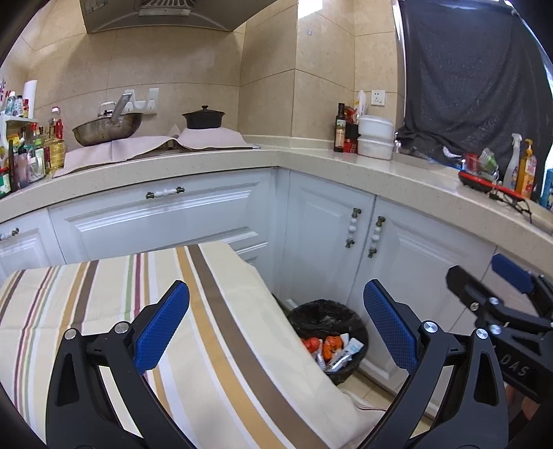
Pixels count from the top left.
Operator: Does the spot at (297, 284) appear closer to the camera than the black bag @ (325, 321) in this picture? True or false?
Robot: False
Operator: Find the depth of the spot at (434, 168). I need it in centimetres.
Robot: 74.1 centimetres
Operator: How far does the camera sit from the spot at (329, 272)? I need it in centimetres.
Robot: 69.0 centimetres
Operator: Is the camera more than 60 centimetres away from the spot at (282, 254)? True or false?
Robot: True
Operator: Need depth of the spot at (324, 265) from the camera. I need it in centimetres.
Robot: 69.8 centimetres
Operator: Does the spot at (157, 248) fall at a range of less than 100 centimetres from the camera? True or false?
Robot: True
